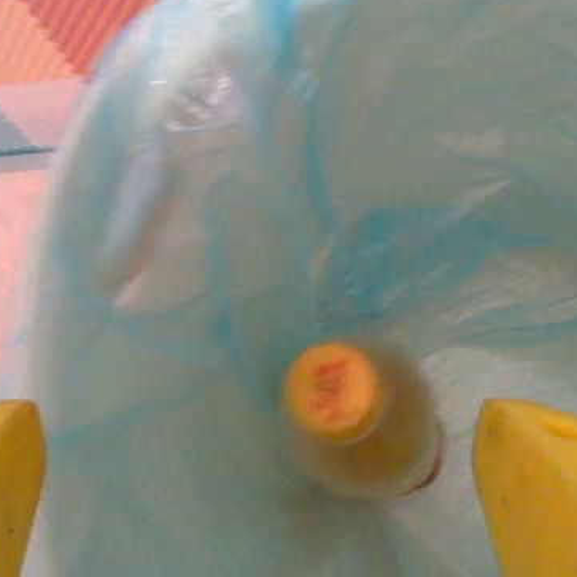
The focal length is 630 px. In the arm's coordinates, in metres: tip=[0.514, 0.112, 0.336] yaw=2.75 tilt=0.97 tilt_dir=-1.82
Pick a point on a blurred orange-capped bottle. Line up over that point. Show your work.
Blurred orange-capped bottle: pixel (352, 426)
Spot straight below the gripper: (363, 509)
Error right in the image: about 0.007 m
Error up in the image: about 0.016 m
Image right, in the arm's axes = (cos(yaw), sin(yaw)) = (cos(2.75), sin(2.75)) = (-0.924, 0.382)
Image up, in the arm's axes = (-sin(yaw), cos(yaw)) = (-0.382, -0.924)
Move = error right * image right + error up * image up = 0.007 * (-0.924, 0.382) + 0.016 * (-0.382, -0.924) = (-0.013, -0.012) m
Goal = tip + move = (0.514, 0.112) + (-0.013, -0.012) = (0.501, 0.100) m
Length of the move = sqrt((-0.013)^2 + (-0.012)^2) = 0.018 m
Lined up before the move (within 0.02 m)? 0.018 < 0.02, so yes
